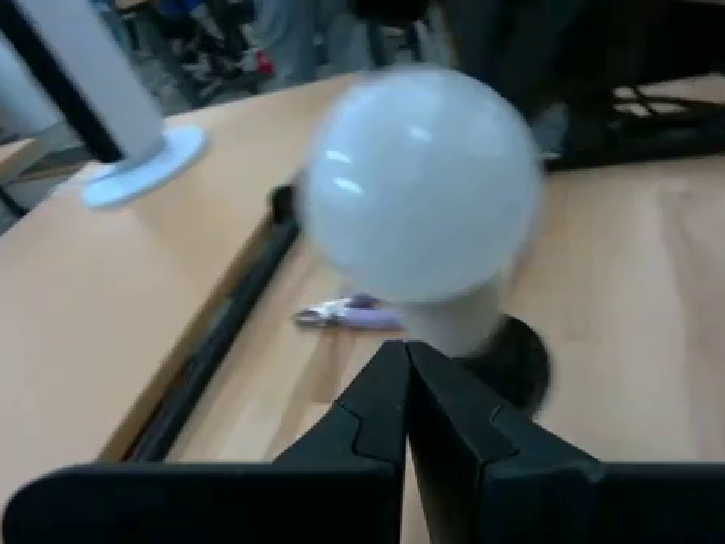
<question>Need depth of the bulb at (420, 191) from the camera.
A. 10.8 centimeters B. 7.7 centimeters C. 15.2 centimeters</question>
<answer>A. 10.8 centimeters</answer>
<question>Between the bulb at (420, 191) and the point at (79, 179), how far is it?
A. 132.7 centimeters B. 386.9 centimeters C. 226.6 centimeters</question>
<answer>A. 132.7 centimeters</answer>
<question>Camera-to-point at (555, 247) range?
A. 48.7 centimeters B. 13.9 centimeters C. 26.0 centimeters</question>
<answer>A. 48.7 centimeters</answer>
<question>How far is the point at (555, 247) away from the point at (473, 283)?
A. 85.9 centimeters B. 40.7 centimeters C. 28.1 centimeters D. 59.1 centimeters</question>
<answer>B. 40.7 centimeters</answer>
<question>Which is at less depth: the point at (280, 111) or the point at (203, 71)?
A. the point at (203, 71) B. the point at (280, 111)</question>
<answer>B. the point at (280, 111)</answer>
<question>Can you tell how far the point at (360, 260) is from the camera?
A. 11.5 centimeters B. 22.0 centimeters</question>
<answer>A. 11.5 centimeters</answer>
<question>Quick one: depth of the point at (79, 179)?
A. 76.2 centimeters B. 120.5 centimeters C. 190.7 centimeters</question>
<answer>B. 120.5 centimeters</answer>
